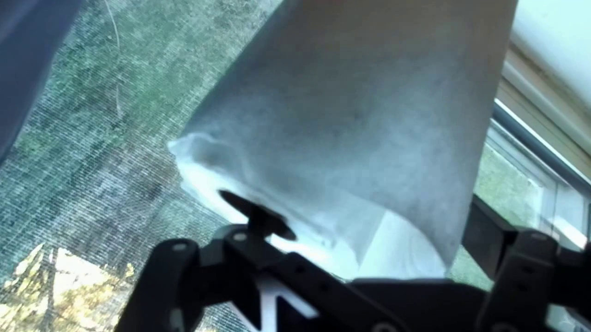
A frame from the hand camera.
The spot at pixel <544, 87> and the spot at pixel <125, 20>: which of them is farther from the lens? The spot at pixel <544, 87> is more distant.
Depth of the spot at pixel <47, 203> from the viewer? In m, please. Roughly 0.20 m from the viewpoint.
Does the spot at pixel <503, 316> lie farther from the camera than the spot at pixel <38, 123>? No.
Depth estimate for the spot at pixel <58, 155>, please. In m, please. Its depth is about 0.21 m.
